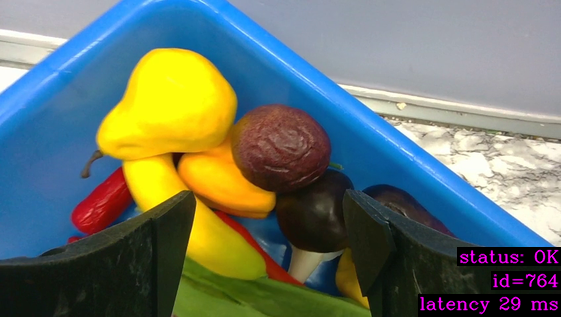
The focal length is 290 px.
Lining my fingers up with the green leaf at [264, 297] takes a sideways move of 0.2 in to the left.
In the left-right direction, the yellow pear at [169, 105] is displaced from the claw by 2.2 in to the left.
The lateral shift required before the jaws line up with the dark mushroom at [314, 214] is 1.1 in to the right.
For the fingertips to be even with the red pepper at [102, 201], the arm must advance 1.4 in.
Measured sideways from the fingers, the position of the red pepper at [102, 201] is 5.2 in to the left.
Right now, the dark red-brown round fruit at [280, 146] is 1.2 in from the gripper tips.
